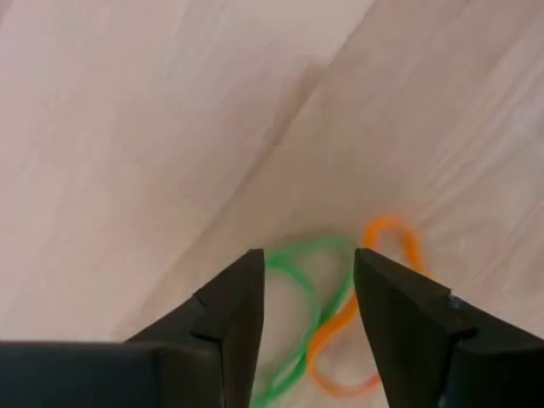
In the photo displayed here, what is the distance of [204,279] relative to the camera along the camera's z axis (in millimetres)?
137

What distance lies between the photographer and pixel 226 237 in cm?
13.4

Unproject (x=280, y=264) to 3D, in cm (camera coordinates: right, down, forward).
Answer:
(0.3, 2.2, 13.6)

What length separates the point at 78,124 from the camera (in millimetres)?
124

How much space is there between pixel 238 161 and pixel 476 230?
92mm

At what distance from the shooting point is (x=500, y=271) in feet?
0.461

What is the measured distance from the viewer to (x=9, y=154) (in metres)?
0.125

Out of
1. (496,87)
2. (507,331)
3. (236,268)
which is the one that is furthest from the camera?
(496,87)

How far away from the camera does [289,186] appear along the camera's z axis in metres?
0.131

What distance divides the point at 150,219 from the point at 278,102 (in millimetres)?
61

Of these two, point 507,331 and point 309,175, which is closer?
point 507,331

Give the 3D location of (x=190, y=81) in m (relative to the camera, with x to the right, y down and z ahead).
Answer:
(-0.027, -0.041, 0.122)

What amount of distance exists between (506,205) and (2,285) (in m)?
0.189

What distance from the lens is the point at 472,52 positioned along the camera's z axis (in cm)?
12.3

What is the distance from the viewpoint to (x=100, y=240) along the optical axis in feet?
0.435

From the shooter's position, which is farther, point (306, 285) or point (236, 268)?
point (306, 285)

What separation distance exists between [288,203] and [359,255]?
0.037 meters
